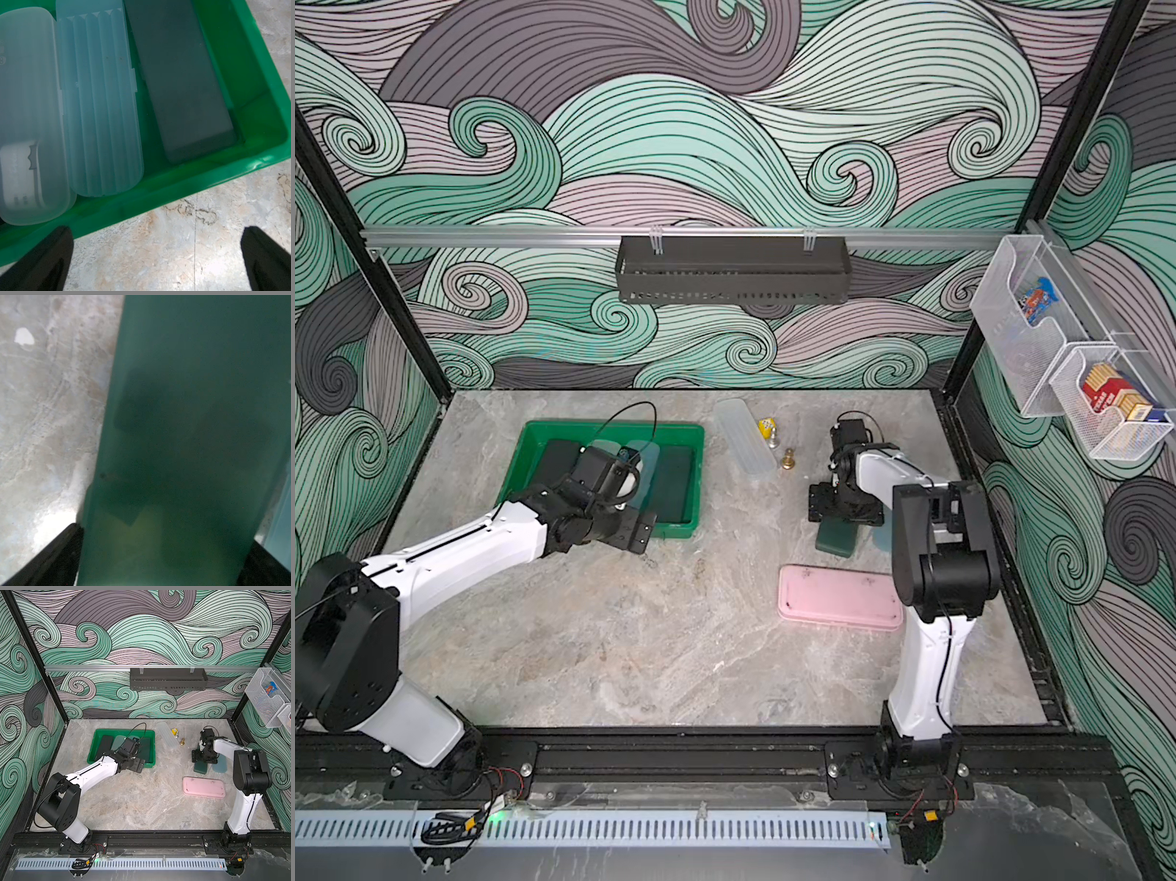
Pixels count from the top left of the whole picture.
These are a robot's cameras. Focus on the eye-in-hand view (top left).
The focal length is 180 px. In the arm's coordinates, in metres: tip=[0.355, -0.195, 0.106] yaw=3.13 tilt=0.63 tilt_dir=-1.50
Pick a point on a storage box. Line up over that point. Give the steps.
Storage box: at (264, 161)
Spot straight below the gripper: (160, 212)
Error right in the image ≈ 0.077 m
Error up in the image ≈ 0.035 m
Image right, in the arm's axes = (cos(yaw), sin(yaw)) = (cos(3.13), sin(3.13)) = (-1.000, 0.012)
Image up, in the arm's axes = (-sin(yaw), cos(yaw)) = (-0.012, -1.000)
Move = error right * image right + error up * image up = 0.077 * (-1.000, 0.012) + 0.035 * (-0.012, -1.000) = (-0.077, -0.034) m
New position = tip + move = (0.355, -0.195) + (-0.077, -0.034) = (0.278, -0.229) m
Distance to move = sqrt((-0.077)^2 + (-0.034)^2) = 0.084 m
Lined up already (within 0.02 m)? 0.084 >= 0.02, so no
